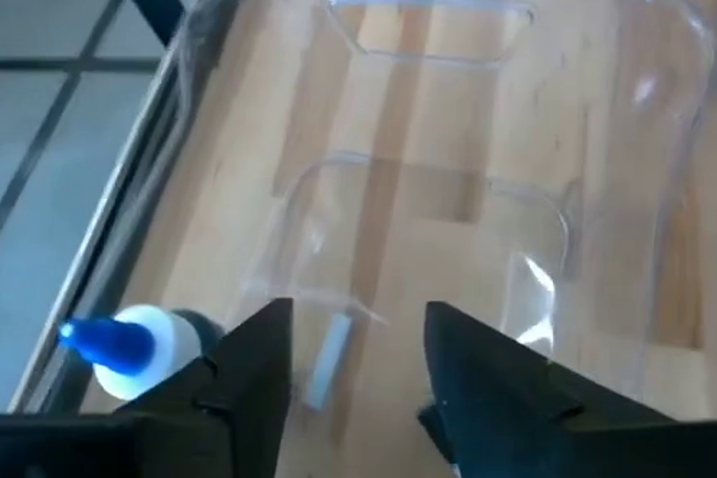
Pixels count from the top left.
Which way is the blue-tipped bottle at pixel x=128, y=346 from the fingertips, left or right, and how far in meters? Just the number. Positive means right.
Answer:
-0.062
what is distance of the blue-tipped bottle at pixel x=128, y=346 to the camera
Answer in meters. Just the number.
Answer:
0.122
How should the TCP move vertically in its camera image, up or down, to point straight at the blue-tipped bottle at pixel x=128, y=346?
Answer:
down
